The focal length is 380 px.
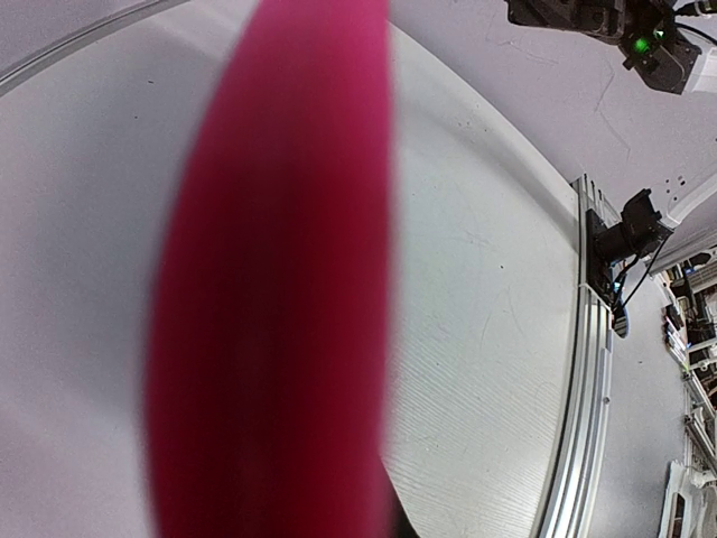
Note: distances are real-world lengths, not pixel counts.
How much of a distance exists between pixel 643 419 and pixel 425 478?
49.8 centimetres

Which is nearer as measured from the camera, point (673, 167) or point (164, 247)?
point (164, 247)

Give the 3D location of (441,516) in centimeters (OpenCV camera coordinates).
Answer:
(8.2, 22.3, 27.8)

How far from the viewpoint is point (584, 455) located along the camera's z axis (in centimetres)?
37.7

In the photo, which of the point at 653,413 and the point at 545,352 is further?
the point at 653,413

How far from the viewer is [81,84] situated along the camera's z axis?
287mm

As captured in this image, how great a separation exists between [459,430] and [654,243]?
432 millimetres

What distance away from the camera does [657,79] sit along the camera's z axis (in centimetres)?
25.0

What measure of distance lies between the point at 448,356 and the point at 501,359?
0.257 feet

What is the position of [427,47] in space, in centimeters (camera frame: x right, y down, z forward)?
(15.1, -41.4, 64.7)

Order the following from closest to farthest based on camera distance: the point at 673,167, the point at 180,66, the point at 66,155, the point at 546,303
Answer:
the point at 66,155, the point at 180,66, the point at 546,303, the point at 673,167

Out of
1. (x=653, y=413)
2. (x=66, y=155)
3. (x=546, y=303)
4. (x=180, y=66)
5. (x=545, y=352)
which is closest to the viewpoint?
(x=66, y=155)

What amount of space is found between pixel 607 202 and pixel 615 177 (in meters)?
0.07

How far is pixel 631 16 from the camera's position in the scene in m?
0.23

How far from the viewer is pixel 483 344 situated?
1.251 ft

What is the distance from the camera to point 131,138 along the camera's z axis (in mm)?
294

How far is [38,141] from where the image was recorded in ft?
0.81

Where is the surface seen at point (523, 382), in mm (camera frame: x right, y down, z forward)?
(199, 137, 388)

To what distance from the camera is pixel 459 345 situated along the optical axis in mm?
366

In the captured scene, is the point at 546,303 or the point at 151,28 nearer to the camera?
the point at 151,28

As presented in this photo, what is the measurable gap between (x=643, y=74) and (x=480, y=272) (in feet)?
0.94

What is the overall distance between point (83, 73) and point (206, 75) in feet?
0.45

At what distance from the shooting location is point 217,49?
0.39 meters
